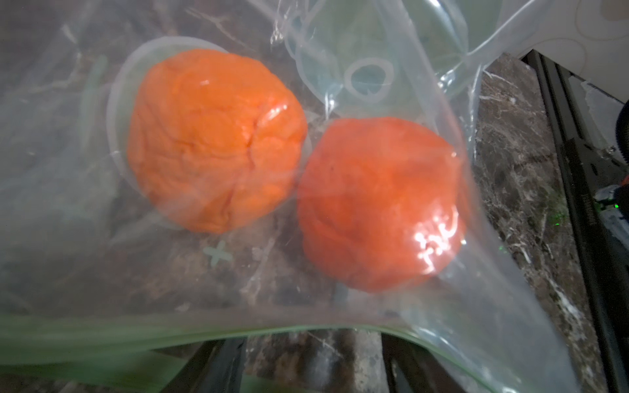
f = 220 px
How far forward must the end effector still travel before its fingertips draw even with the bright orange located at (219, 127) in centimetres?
1.2 cm

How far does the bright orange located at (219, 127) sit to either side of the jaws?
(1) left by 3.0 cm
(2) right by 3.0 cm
(1)

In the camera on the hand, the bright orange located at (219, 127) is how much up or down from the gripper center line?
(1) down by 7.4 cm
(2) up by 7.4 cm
(2)

